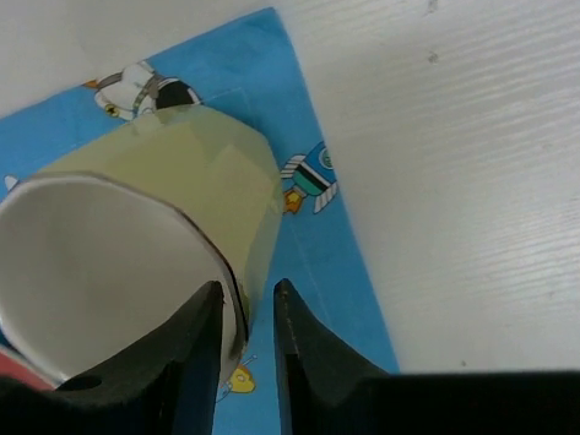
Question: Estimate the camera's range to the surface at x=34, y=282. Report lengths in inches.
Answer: The surface at x=34, y=282 sits about 6.1 inches away.

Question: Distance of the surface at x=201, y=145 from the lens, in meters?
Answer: Roughly 0.184 meters from the viewpoint.

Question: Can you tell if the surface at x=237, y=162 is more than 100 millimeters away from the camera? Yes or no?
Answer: yes

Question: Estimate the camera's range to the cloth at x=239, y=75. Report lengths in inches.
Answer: 8.8 inches or so.

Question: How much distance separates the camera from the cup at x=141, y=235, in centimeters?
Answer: The depth is 18.5 centimeters.

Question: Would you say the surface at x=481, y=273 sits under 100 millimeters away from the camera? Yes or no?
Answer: no

